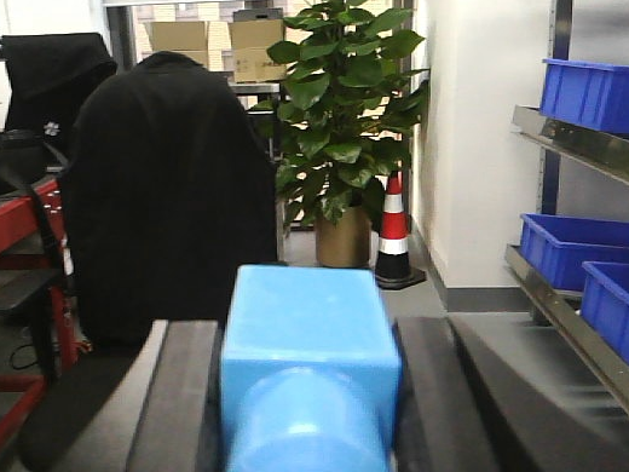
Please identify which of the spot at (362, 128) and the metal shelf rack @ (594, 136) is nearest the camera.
the metal shelf rack @ (594, 136)
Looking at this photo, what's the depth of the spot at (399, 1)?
10.2 feet
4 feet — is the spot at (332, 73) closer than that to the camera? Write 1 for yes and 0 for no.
0
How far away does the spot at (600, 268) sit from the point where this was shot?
5.7 feet
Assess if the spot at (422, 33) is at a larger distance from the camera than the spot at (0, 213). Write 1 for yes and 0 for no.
1
